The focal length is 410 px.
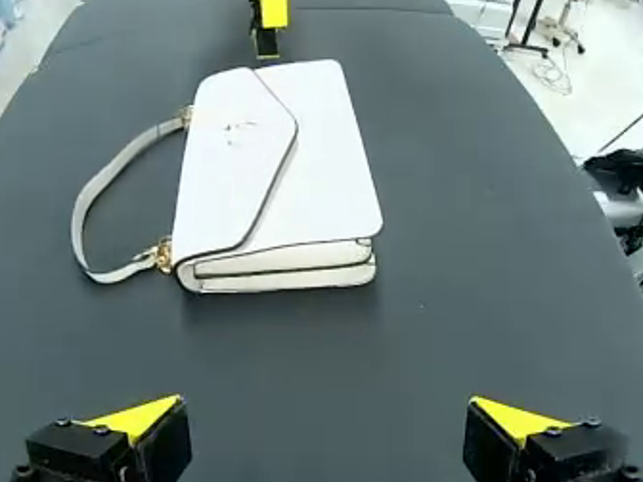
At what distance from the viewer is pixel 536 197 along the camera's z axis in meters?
0.349

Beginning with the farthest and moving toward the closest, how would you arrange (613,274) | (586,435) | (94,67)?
(94,67)
(613,274)
(586,435)

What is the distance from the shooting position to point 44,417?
0.220 m

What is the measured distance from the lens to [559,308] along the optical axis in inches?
11.19

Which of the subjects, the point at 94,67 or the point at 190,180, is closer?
the point at 190,180

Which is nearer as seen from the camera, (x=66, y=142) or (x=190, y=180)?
(x=190, y=180)

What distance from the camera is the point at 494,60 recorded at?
0.493 m

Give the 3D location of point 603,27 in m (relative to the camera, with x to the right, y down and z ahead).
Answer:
(2.617, -2.055, 2.719)

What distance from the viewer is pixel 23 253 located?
29.6 centimetres

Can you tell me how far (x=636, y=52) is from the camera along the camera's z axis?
254.3 centimetres

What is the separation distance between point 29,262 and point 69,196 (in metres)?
0.077

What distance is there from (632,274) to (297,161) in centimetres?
32.7

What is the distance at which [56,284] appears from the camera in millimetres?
281

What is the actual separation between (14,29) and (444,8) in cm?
383.9

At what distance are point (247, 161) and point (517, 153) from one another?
27.8 cm

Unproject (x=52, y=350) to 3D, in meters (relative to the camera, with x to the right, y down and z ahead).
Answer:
(-0.204, 0.080, 0.249)

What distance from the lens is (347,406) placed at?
242 mm

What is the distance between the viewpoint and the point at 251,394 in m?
0.244

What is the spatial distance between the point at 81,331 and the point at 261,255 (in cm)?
15.6

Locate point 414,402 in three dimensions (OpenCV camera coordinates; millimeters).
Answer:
(61, 105, 244)

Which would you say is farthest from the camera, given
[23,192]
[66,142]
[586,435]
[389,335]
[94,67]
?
[94,67]

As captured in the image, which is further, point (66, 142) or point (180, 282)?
point (66, 142)

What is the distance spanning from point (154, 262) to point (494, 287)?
0.264 metres
